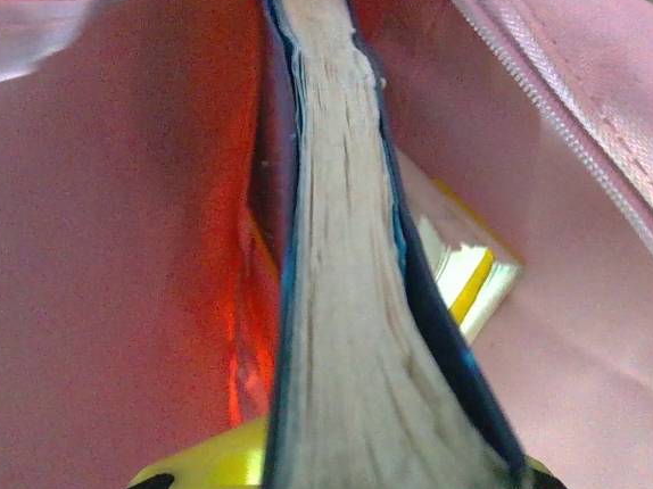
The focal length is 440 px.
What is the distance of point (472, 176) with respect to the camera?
0.140 metres

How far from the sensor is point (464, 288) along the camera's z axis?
0.134m

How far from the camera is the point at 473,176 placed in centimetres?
13.9

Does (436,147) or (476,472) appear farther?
(436,147)

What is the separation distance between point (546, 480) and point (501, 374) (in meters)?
0.073

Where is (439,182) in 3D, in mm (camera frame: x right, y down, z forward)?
(38, -21, 148)

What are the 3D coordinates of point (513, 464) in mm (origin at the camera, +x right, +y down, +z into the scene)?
(26, 31, 61)

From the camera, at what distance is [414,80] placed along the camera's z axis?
0.156 meters

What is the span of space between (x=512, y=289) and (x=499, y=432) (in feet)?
0.251

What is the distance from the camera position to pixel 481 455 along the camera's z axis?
6.4cm

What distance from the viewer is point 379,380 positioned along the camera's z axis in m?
0.061

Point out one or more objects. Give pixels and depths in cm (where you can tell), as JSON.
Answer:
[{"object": "yellow book", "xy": [464, 275], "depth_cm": 13.3}, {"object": "blue book", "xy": [340, 258]}]

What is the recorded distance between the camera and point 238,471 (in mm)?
71

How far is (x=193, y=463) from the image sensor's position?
6.7 centimetres

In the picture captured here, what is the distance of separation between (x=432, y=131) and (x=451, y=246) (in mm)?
44

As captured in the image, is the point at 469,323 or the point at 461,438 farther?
the point at 469,323

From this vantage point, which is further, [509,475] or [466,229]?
[466,229]
